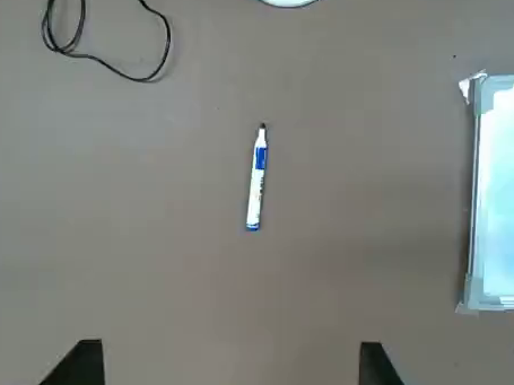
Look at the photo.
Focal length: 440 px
distance from fingertips to the marker near (255, 178): 412 mm
